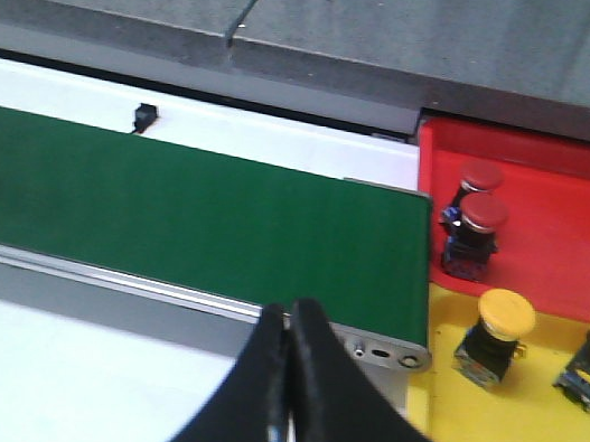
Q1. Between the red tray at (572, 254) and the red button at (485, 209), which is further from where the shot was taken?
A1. The red tray.

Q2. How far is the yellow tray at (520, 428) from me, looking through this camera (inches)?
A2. It's roughly 15.4 inches from the lens.

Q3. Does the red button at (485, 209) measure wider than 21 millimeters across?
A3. Yes.

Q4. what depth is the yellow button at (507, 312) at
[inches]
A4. It's roughly 14.7 inches from the lens.

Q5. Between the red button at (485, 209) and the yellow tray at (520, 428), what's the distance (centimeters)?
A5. Around 16.3 centimeters.

